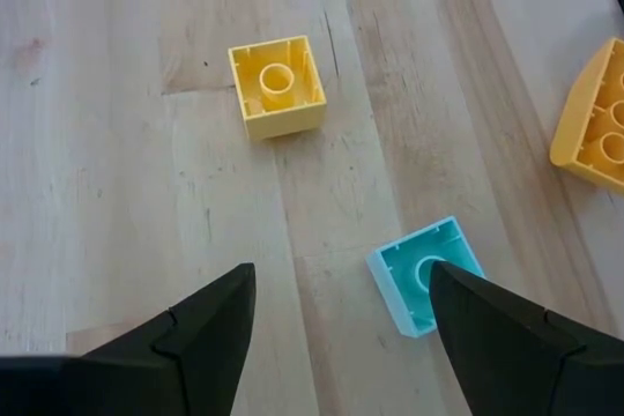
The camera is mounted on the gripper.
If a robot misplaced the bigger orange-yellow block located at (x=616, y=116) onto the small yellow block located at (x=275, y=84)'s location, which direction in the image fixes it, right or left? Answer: right
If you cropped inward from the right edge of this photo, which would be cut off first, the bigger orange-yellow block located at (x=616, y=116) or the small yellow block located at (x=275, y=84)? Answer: the bigger orange-yellow block
